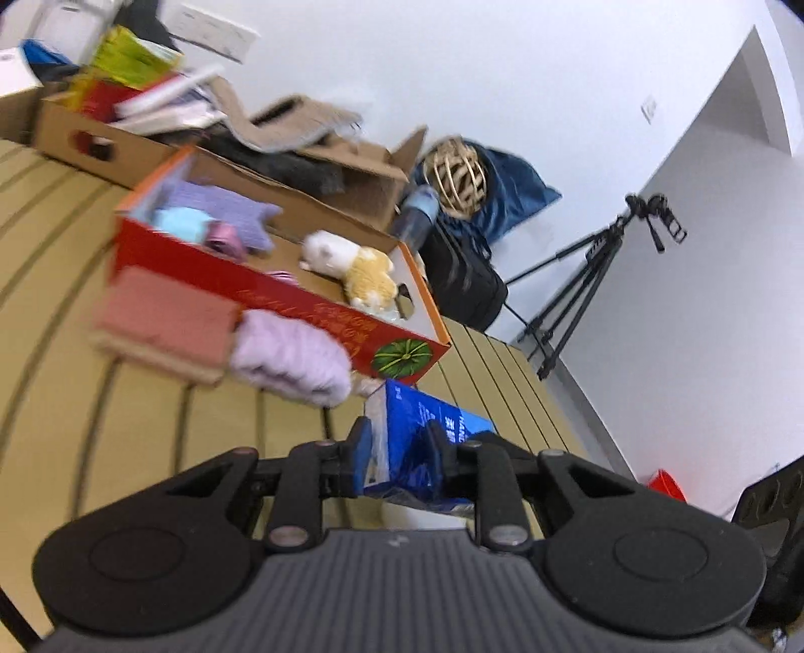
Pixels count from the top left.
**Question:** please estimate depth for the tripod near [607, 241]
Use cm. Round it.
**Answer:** 98

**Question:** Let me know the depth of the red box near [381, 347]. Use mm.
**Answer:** 356

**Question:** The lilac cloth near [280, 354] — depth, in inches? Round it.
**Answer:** 11

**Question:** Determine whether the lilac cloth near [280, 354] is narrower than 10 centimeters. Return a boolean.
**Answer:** True

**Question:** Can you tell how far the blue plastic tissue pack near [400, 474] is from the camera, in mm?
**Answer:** 137

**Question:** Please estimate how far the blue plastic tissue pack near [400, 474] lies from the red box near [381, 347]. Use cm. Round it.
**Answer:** 22

